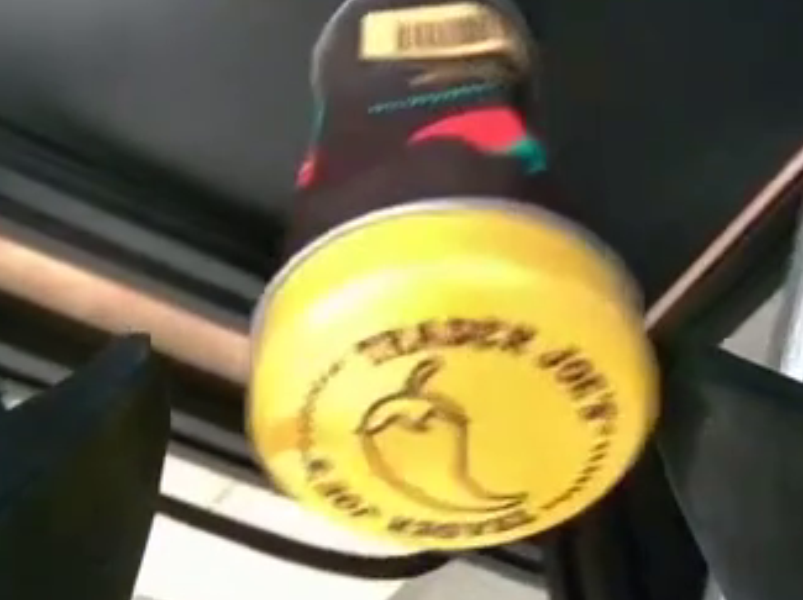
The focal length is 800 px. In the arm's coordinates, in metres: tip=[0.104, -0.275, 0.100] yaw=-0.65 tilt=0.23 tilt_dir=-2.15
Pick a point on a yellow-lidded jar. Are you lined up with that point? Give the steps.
Yellow-lidded jar: pixel (441, 341)
Spot straight below the gripper: (409, 377)
Gap right in the image ≈ 0.001 m
Gap up in the image ≈ 0.018 m
Image right, in the arm's axes = (cos(yaw), sin(yaw)) = (cos(-0.65), sin(-0.65)) = (0.796, -0.605)
Image up, in the arm's axes = (-sin(yaw), cos(yaw)) = (0.605, 0.796)
Move = gap right * image right + gap up * image up = 0.001 * (0.796, -0.605) + 0.018 * (0.605, 0.796) = (0.012, 0.014) m
New position = tip + move = (0.104, -0.275) + (0.012, 0.014) = (0.116, -0.261) m
Length of the move = sqrt(0.012^2 + 0.014^2) = 0.018 m
Lined up (within 0.02 m)? 0.018 < 0.02, so yes
